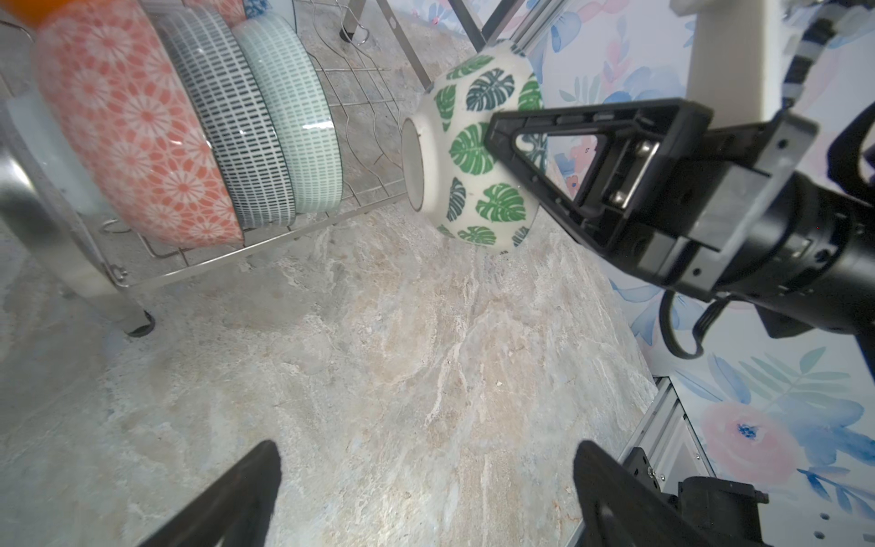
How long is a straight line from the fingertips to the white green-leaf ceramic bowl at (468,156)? 13.1 centimetres
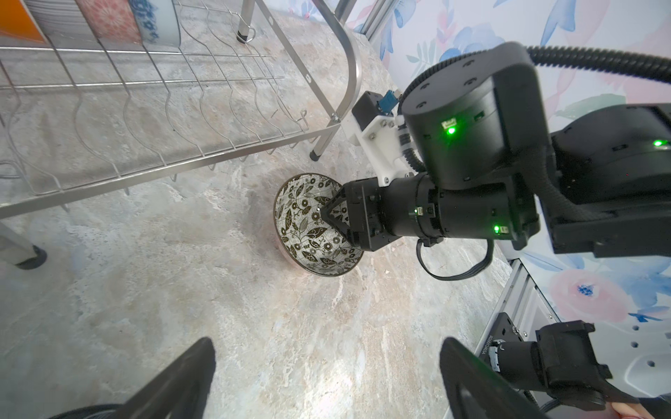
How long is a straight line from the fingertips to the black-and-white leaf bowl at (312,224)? 22.4 centimetres
